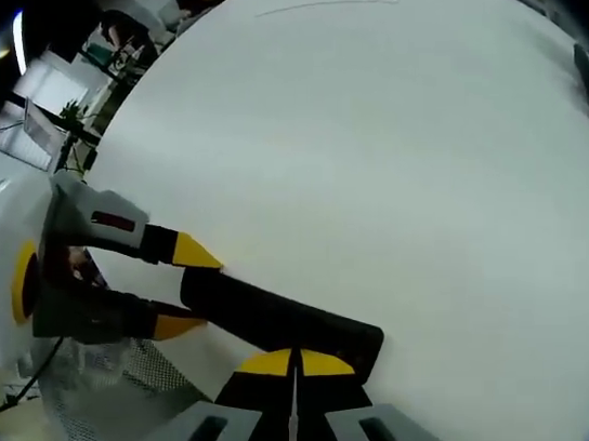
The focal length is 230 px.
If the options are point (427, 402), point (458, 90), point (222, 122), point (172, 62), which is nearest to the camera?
point (427, 402)

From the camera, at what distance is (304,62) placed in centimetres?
21.2

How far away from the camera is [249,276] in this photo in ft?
0.520

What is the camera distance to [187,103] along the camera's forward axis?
10.98 inches

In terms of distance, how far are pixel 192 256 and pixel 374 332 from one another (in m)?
0.122

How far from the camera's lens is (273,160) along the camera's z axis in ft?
0.595

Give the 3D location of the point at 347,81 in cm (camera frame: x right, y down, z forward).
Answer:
(4.8, -13.1, 18.2)

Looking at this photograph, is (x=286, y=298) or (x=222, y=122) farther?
(x=222, y=122)

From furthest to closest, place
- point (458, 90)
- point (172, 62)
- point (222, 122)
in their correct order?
point (172, 62)
point (222, 122)
point (458, 90)

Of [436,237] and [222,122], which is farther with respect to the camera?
[222,122]

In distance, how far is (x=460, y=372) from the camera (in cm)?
8.8

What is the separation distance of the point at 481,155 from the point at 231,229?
0.664 ft

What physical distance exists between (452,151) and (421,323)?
11.9 centimetres

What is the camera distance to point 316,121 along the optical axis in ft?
0.584

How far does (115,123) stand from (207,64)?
0.382 m

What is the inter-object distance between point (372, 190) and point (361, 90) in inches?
3.97

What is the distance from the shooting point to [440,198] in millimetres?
126

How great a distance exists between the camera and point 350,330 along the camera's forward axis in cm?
11.3

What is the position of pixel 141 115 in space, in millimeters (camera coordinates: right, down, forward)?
(-315, -228, 360)

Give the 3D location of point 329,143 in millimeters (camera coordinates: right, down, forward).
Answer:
(27, -60, 167)

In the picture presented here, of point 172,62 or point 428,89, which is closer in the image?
point 428,89

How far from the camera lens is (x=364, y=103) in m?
0.167

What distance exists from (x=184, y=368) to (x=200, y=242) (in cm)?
11.7
